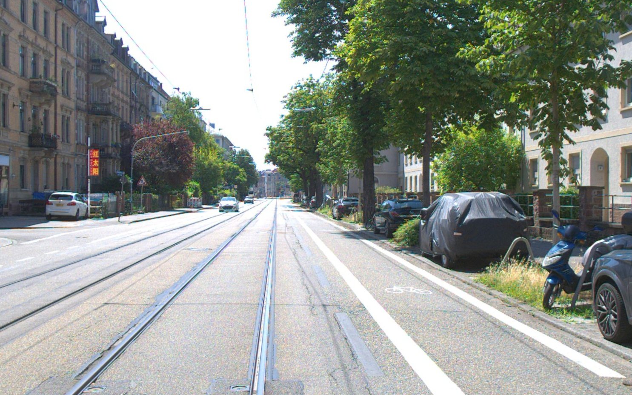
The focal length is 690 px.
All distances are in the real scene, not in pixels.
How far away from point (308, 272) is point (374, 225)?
48.6 ft

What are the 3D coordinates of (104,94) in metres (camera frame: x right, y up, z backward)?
(-21.19, 9.84, -68.11)

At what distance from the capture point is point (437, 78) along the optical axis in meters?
20.6

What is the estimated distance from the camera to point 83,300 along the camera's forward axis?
998 centimetres

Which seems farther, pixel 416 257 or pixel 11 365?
pixel 416 257

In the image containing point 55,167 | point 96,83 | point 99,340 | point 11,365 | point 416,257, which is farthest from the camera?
point 96,83

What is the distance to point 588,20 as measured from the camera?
10.6 metres

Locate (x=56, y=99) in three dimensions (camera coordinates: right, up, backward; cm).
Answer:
(-2016, 723, -5287)

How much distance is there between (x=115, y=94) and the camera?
7302 centimetres

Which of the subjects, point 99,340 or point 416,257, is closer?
point 99,340

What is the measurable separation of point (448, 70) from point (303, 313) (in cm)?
1334

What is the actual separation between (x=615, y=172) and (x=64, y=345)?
2835 cm

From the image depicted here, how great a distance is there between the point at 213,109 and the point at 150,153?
39.1 feet

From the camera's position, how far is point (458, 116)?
2143 cm

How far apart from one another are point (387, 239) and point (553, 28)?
50.7 feet

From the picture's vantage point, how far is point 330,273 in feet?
45.9

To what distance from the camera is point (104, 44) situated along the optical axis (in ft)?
217

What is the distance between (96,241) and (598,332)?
18.3 m

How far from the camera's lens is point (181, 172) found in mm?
68334

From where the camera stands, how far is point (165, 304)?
9.67 metres

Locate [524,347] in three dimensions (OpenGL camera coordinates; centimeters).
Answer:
(230, -158, -764)

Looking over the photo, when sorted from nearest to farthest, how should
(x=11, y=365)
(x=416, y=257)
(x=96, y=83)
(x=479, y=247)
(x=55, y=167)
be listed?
(x=11, y=365)
(x=479, y=247)
(x=416, y=257)
(x=55, y=167)
(x=96, y=83)
